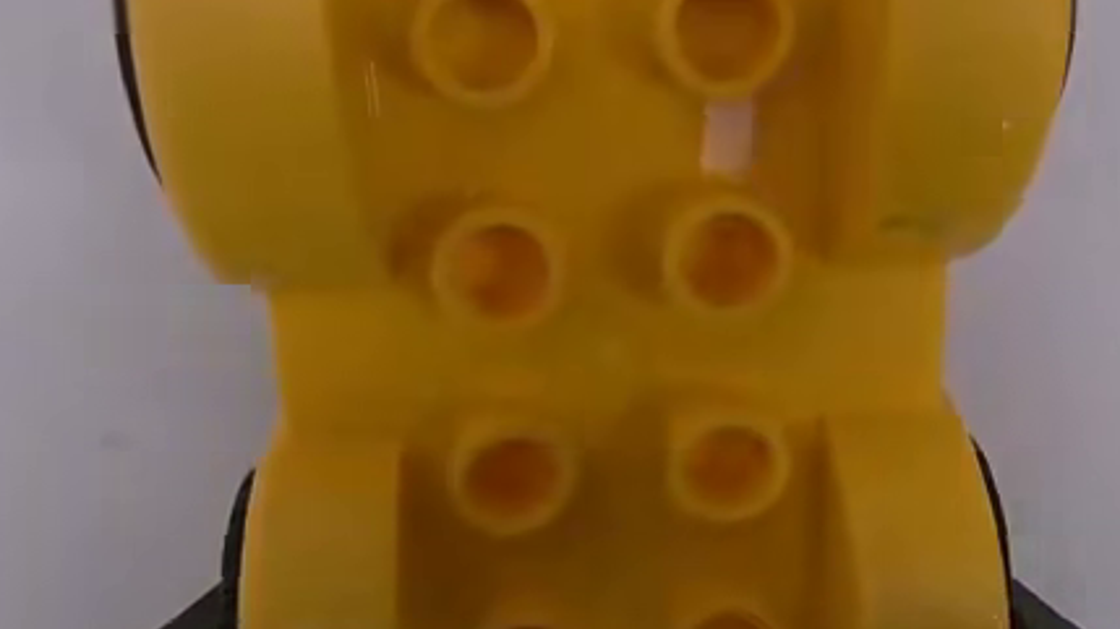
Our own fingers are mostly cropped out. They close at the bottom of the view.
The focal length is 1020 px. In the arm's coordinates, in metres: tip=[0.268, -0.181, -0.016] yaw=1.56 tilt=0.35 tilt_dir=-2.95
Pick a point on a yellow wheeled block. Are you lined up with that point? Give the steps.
Yellow wheeled block: pixel (604, 6)
Where the gripper would land: (612, 622)
Offset right in the image ~ 0.001 m
Offset up in the image ~ 0.054 m
Image right, in the arm's axes = (cos(yaw), sin(yaw)) = (cos(1.56), sin(1.56)) = (0.011, 1.000)
Image up, in the arm's axes = (-sin(yaw), cos(yaw)) = (-1.000, 0.011)
Move = offset right * image right + offset up * image up = 0.001 * (0.011, 1.000) + 0.054 * (-1.000, 0.011) = (-0.054, 0.002) m
Target = tip + move = (0.268, -0.181) + (-0.054, 0.002) = (0.214, -0.179) m
Distance to move = sqrt((-0.054)**2 + 0.002**2) = 0.054 m
Lined up (within 0.02 m)? 0.054 >= 0.02, so no
